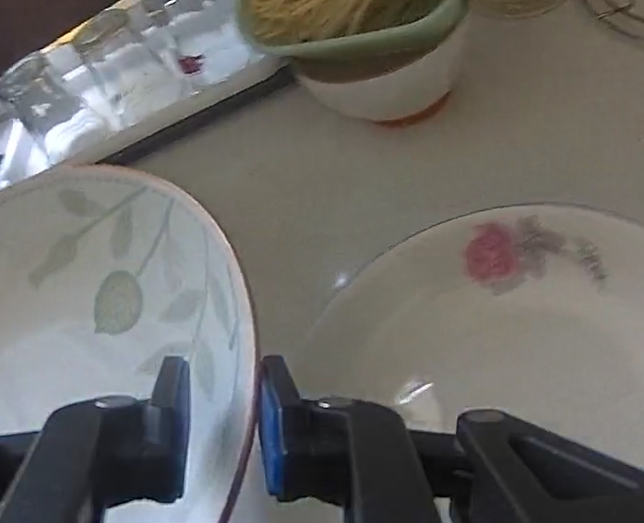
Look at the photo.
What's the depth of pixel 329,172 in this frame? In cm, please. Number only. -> 41.7
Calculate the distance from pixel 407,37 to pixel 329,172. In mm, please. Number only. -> 113
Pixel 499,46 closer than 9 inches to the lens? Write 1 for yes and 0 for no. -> 0
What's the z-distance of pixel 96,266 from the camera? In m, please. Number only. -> 0.196
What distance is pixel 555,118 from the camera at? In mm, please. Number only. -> 370
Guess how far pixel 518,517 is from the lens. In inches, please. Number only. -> 2.7
